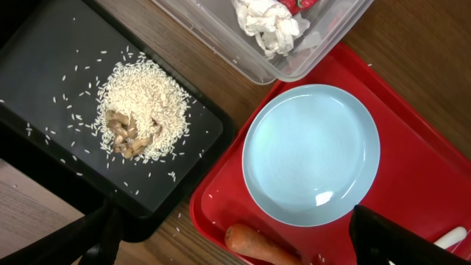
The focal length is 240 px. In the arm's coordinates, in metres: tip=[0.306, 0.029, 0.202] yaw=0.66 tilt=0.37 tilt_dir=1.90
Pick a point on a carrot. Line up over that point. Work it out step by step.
Carrot: at (246, 242)
Where the gripper would land: (214, 141)
Gap right in the image ≈ 0.037 m
Gap up in the image ≈ -0.121 m
Image right, in the arm's axes = (cos(yaw), sin(yaw)) = (cos(0.66), sin(0.66)) = (0.790, 0.613)
Image up, in the arm's axes = (-sin(yaw), cos(yaw)) = (-0.613, 0.790)
Move = gap right × image right + gap up × image up = 0.037 × (0.790, 0.613) + (-0.121) × (-0.613, 0.790) = (0.103, -0.073) m
New position = tip + move = (0.306, 0.029) + (0.103, -0.073) = (0.409, -0.044) m
Distance to move = √(0.103² + (-0.073)²) = 0.126 m
Lined up to begin with (within 0.02 m)? 0.126 ≥ 0.02, so no
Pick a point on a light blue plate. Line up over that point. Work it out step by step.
Light blue plate: at (311, 154)
Where the gripper would land: (214, 141)
Gap right in the image ≈ 0.131 m
Gap up in the image ≈ -0.018 m
Image right, in the arm's axes = (cos(yaw), sin(yaw)) = (cos(0.66), sin(0.66)) = (0.790, 0.613)
Image up, in the arm's axes = (-sin(yaw), cos(yaw)) = (-0.613, 0.790)
Move = gap right × image right + gap up × image up = 0.131 × (0.790, 0.613) + (-0.018) × (-0.613, 0.790) = (0.115, 0.066) m
New position = tip + move = (0.306, 0.029) + (0.115, 0.066) = (0.421, 0.095) m
Distance to move = √(0.115² + 0.066²) = 0.133 m
Lined up to begin with (within 0.02 m)? 0.133 ≥ 0.02, so no
